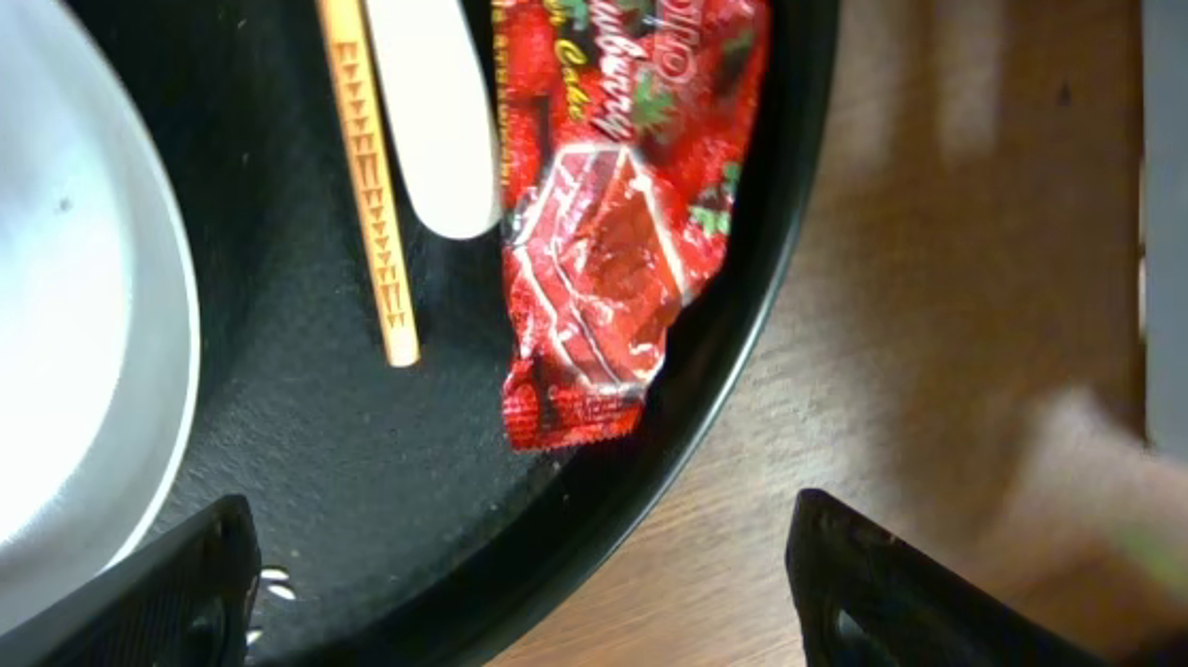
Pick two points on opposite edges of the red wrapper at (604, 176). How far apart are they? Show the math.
Real span: about 5.2 cm
Edge pixels: (502, 176), (738, 176)
Apparent span = 738 - 502 = 236 px
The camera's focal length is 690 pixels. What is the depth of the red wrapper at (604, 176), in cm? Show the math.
Depth = focal length * real span / apparent span = 690 * 5.2 / 236 = 15.2 cm
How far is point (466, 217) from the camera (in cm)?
15.6
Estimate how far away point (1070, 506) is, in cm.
22.7
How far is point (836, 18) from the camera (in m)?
0.146
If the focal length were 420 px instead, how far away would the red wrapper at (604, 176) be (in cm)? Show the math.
Depth = focal length * real span / apparent span = 420 * 5.2 / 236 = 9.3 cm
